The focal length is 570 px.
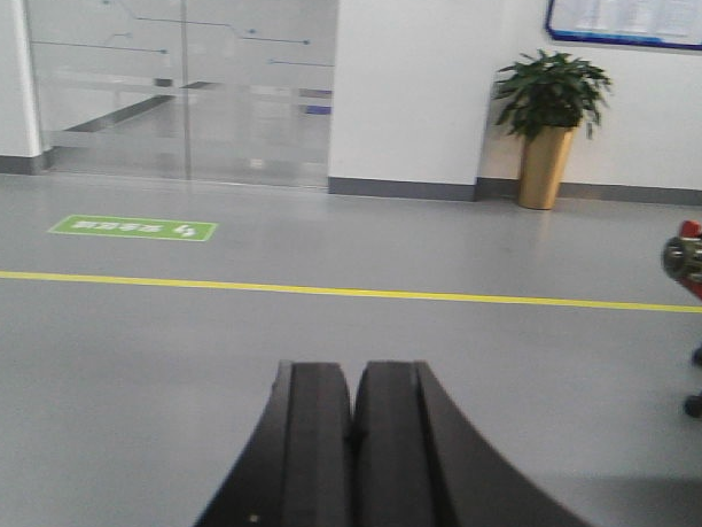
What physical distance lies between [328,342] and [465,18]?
2.271 m

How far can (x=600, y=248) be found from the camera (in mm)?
2941

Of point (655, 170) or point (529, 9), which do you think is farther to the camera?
point (655, 170)

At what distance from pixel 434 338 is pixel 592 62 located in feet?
8.237

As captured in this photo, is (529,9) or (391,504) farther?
(529,9)

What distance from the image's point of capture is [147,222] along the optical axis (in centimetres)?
285.6

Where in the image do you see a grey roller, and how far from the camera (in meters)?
(697, 257), 0.829 meters

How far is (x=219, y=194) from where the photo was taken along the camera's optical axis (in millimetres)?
3360

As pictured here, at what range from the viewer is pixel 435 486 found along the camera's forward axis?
0.100m

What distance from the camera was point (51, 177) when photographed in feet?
11.321

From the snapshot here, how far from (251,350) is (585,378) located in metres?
1.072

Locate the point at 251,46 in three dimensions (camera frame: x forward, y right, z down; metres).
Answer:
(3.273, -0.576, -1.264)

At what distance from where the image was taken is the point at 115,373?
5.481 feet

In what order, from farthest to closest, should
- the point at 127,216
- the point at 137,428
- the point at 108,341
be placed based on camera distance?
the point at 127,216 > the point at 108,341 > the point at 137,428

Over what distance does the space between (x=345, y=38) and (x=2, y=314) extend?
2.293 m

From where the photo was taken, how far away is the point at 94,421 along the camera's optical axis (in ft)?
4.840

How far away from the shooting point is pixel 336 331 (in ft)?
6.492

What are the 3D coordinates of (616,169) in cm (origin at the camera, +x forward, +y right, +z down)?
(378.3, 178.0, -63.2)
